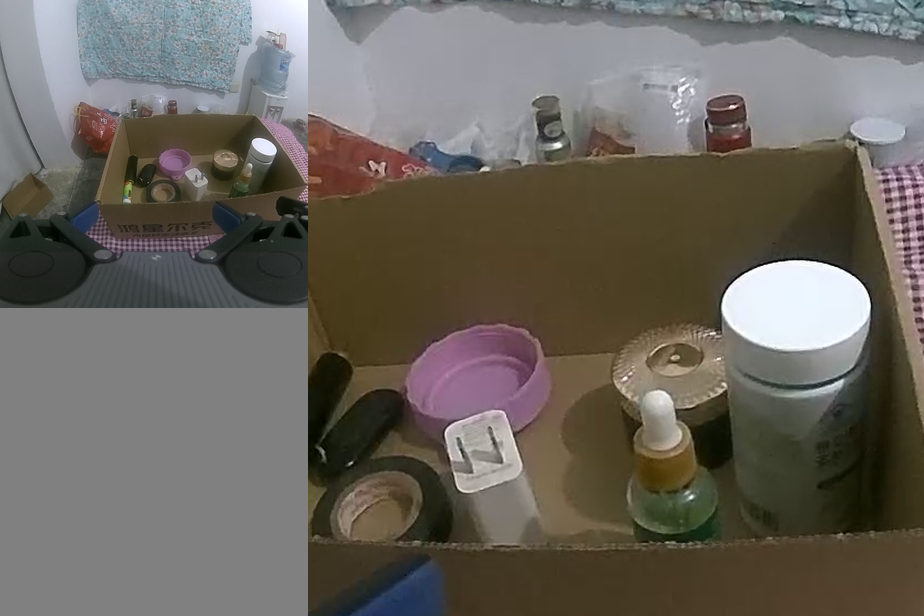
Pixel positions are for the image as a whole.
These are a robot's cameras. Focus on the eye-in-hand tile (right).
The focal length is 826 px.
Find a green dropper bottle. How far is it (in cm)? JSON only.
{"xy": [672, 478], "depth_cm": 27.4}
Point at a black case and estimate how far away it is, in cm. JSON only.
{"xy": [356, 434], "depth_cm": 39.3}
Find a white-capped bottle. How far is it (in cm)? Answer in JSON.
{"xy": [799, 401], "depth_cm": 27.3}
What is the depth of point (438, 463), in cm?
39.0
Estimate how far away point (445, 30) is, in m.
1.377
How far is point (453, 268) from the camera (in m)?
0.413
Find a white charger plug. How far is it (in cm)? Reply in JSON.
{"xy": [494, 484], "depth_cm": 31.0}
